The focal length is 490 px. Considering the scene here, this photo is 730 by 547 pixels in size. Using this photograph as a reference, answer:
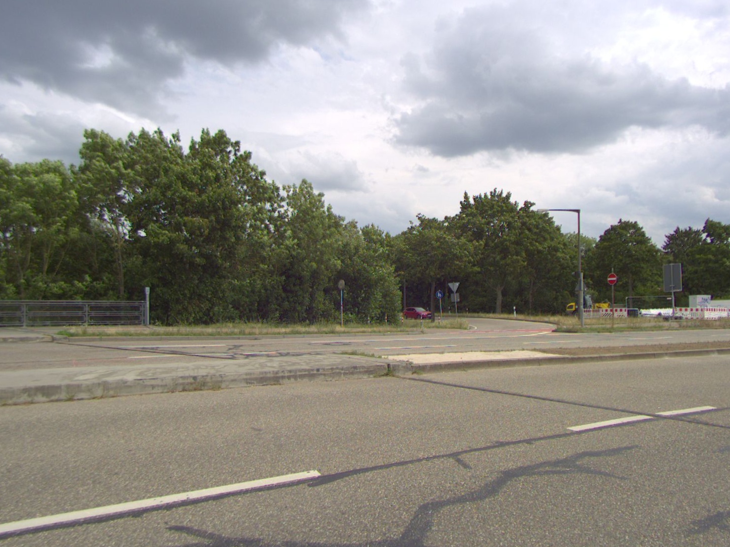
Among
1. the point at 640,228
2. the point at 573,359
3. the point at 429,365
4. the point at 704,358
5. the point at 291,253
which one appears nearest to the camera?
the point at 429,365

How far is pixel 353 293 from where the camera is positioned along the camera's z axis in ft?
111

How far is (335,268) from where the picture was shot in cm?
3242

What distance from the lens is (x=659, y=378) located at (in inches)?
347

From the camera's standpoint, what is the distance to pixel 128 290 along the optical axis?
965 inches

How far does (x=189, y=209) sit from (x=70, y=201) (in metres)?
5.38

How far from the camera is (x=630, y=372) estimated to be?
9.37 m

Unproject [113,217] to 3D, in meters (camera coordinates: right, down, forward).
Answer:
(-13.28, -2.83, 25.20)

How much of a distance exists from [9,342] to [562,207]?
33643 millimetres

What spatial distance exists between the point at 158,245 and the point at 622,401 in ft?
63.4

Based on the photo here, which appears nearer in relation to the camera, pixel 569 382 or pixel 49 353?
pixel 569 382

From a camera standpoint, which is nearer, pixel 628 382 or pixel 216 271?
pixel 628 382

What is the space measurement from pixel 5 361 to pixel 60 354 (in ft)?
5.12

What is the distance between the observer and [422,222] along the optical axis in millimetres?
47300

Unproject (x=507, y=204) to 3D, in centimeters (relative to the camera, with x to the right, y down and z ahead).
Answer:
(1644, -763, 5763)

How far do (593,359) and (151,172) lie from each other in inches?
754

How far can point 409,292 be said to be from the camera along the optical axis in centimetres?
7948

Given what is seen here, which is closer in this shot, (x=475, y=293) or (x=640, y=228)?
(x=640, y=228)

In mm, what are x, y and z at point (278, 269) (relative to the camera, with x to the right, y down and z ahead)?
(-4906, -218, 27499)

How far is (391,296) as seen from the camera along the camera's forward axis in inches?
1480

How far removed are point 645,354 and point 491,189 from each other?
5058 centimetres

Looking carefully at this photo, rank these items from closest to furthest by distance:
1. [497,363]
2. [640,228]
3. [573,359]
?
1. [497,363]
2. [573,359]
3. [640,228]

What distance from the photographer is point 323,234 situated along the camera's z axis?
26.9m
